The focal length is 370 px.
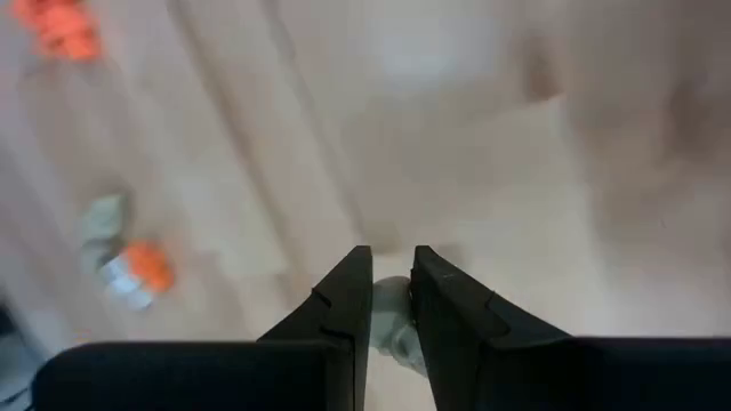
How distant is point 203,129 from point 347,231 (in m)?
0.083

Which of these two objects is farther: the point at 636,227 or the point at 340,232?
the point at 340,232

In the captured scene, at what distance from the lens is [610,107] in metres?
0.114

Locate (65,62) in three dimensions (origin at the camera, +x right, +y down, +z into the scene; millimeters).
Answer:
(-155, -73, 192)

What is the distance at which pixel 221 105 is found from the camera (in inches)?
6.56

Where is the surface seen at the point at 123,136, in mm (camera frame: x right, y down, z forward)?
(-127, -35, 197)

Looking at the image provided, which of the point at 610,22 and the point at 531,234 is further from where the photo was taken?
the point at 531,234

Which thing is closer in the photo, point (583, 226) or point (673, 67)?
point (673, 67)

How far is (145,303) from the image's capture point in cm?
22.9

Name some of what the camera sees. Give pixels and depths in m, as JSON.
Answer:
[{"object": "pale trinket", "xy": [390, 314], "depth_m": 0.108}]

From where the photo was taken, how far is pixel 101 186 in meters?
0.219

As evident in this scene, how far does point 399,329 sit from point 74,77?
0.689 feet

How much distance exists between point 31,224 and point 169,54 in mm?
197

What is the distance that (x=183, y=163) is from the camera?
18.8cm

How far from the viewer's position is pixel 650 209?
0.120 meters

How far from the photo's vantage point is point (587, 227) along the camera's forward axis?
0.424ft

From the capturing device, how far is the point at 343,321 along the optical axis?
64 millimetres
